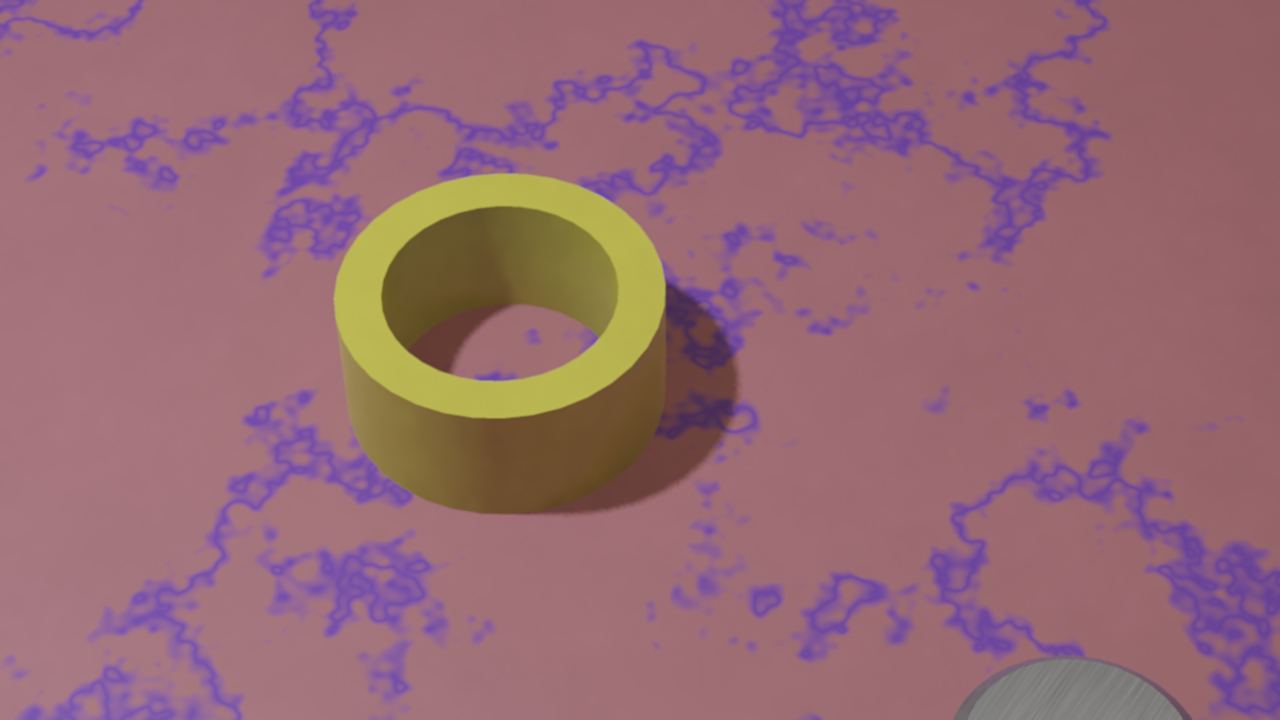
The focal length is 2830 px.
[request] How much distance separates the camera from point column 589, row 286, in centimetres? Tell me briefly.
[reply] 94.1 centimeters.
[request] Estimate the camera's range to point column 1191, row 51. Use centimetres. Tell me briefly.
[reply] Maybe 104.5 centimeters.
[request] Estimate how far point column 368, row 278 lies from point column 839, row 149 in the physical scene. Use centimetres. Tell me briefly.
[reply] Approximately 19.6 centimeters.
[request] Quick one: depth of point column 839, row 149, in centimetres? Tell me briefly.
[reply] 101.3 centimeters or so.
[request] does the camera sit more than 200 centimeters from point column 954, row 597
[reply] nope
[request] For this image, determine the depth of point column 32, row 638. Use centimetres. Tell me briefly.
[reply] Maybe 87.6 centimeters.
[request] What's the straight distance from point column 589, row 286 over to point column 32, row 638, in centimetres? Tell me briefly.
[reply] Close to 21.4 centimeters.
